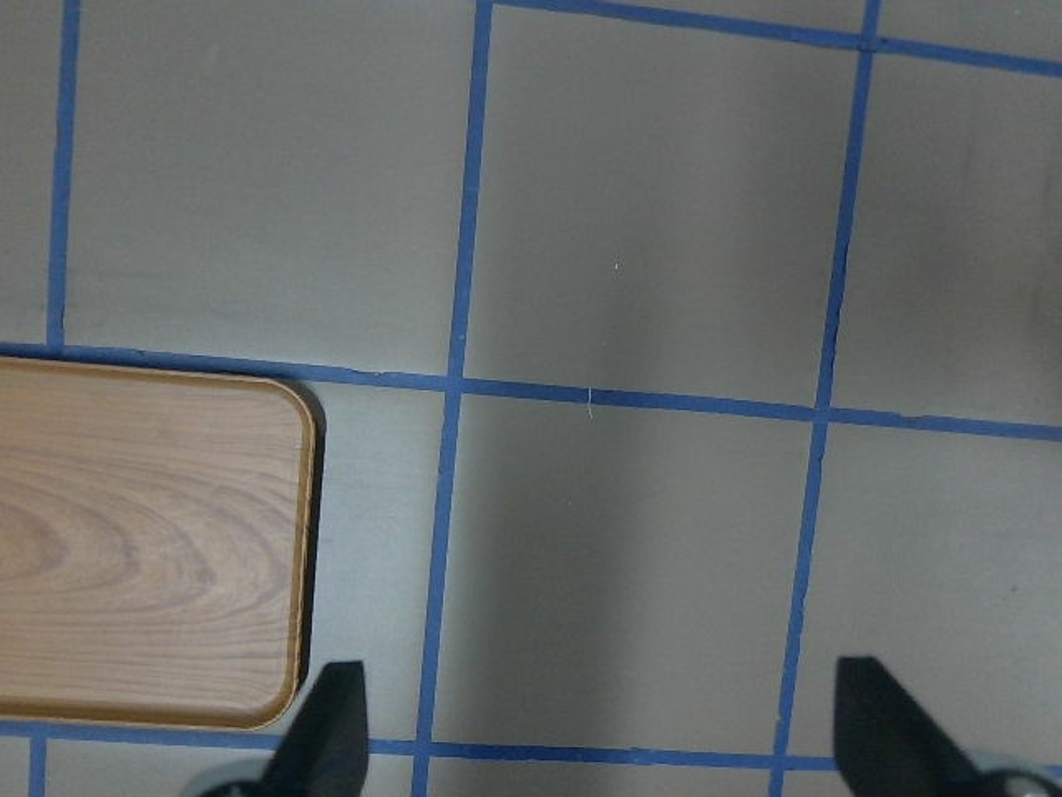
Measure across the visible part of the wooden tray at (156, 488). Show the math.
Physical size ≈ 22.4 cm
Opposite edges: (142, 723), (159, 372)
Size in pixels = √((159 − 142)² + (723 − 372)²) = 351 px
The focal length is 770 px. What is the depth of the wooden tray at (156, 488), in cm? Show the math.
Distance from the camera = focal length × physical size / size in pixels = 770 × 22.4 / 351 = 49.1 cm
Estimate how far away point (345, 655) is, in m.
0.49
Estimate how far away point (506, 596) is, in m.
0.50
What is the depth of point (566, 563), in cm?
50.1
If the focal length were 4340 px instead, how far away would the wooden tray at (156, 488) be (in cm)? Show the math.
Distance from the camera = focal length × physical size / size in pixels = 4340 × 22.4 / 351 = 277.0 cm
